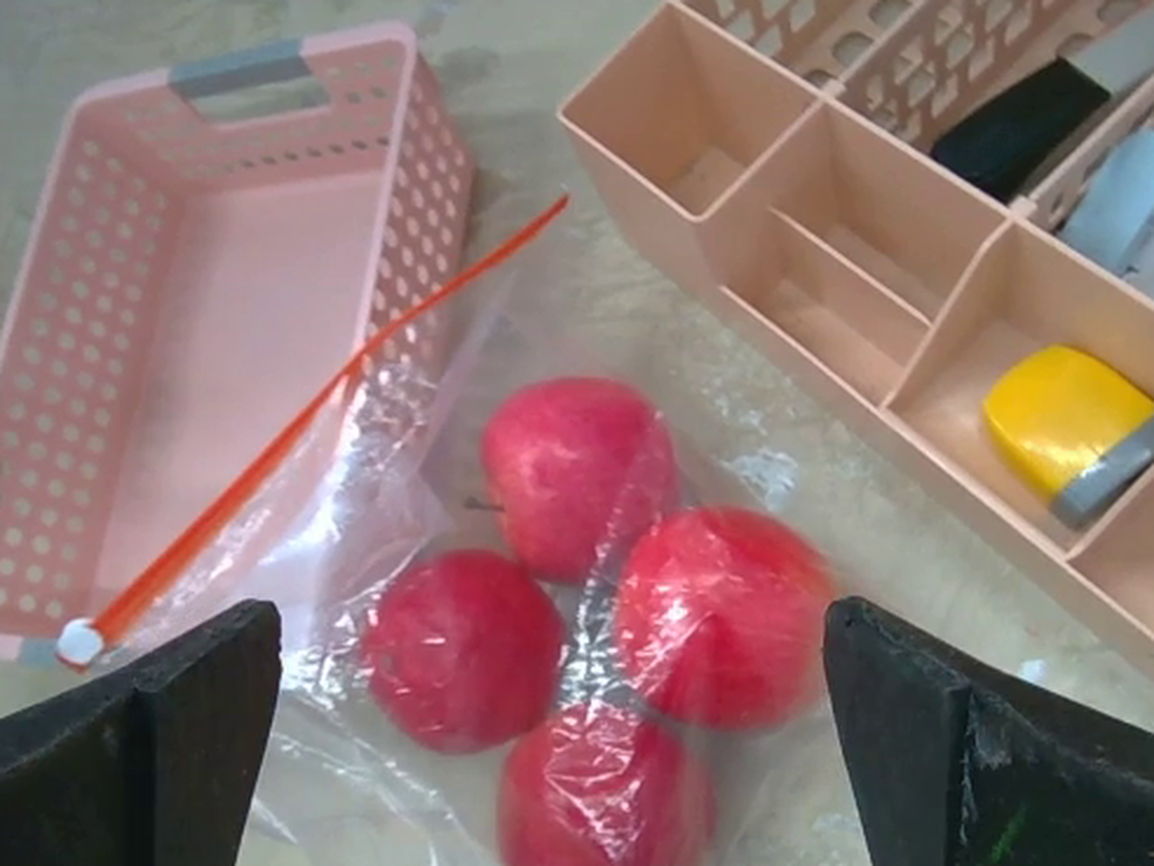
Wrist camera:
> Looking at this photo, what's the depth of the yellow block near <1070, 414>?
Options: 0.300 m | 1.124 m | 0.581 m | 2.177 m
0.300 m
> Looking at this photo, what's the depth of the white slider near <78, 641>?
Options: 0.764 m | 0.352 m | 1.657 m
0.352 m
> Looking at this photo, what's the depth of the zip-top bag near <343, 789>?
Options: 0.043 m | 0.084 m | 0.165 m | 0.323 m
0.323 m
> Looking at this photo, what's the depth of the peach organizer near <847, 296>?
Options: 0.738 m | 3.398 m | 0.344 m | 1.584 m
0.344 m
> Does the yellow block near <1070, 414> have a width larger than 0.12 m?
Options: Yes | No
No
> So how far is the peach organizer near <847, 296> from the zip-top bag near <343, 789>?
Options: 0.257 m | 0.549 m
0.257 m
